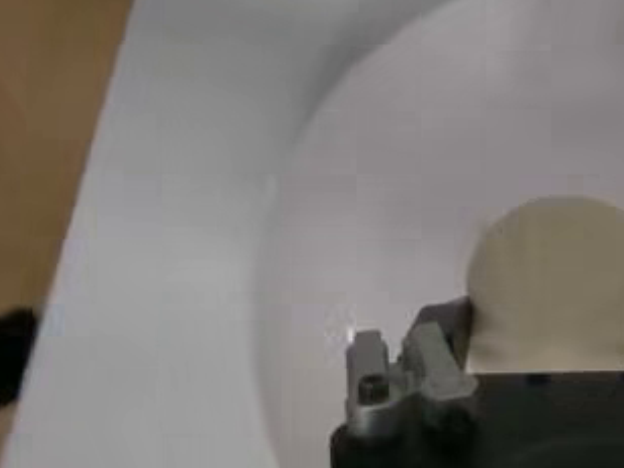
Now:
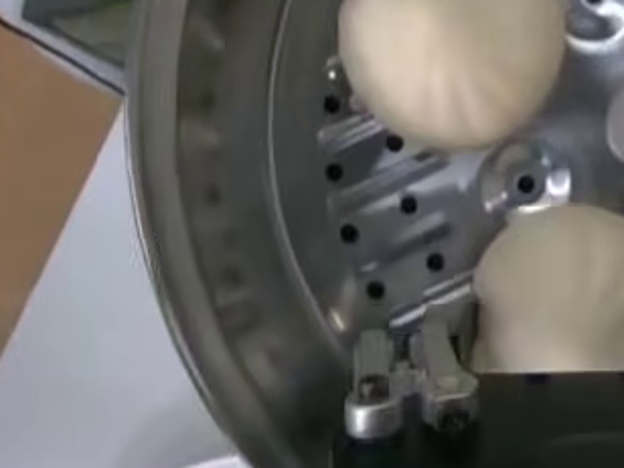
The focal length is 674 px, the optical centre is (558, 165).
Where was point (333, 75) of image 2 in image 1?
out of view
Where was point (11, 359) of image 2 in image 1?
out of view
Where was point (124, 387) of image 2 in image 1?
out of view
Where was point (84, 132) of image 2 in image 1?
[94, 43]
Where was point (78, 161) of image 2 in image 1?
[93, 75]
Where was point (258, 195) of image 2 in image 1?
out of view
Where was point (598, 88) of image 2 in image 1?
out of view
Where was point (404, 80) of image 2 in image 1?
out of view
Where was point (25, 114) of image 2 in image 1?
[25, 34]
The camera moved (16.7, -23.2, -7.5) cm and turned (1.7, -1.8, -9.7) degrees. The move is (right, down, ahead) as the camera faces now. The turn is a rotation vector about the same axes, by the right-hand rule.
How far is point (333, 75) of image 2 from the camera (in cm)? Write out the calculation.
In image 1: out of view, so can't triangulate
Depth ≈ 24.1 cm
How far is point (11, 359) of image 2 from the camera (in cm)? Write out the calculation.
In image 1: out of view, so can't triangulate
Depth ≈ 40.2 cm
